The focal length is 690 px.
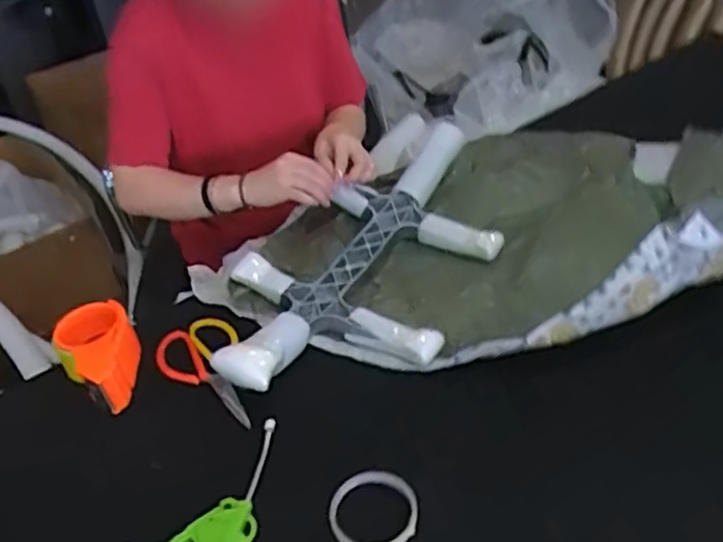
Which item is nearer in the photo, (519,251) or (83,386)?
(83,386)

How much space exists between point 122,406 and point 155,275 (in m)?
0.515

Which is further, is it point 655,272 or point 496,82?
point 496,82

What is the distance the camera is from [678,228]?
70.6cm

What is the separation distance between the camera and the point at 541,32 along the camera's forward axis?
1701 mm

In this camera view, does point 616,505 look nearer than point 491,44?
Yes

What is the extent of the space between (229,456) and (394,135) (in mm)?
749

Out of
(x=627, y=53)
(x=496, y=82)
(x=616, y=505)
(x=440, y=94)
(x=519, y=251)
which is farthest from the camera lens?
(x=627, y=53)

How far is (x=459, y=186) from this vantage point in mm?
1117

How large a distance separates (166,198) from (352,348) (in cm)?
38.7

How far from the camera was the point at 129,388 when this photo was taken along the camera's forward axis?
31.65 inches

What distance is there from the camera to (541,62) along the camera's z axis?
167.4cm

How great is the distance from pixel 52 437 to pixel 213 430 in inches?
7.77

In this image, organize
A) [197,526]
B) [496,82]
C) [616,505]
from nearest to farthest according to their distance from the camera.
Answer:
[197,526] < [616,505] < [496,82]

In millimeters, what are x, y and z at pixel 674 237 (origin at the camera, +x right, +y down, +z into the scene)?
(320, -34, 710)

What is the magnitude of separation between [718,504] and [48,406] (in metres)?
0.761

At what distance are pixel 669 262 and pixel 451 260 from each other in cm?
30.6

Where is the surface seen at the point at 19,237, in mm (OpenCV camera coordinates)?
(-823, -80, 1671)

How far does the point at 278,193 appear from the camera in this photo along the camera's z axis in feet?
3.345

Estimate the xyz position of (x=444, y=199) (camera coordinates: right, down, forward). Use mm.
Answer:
(131, -113, 1095)

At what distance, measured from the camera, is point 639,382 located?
822 mm

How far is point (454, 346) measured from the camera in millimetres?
812

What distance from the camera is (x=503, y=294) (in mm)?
893
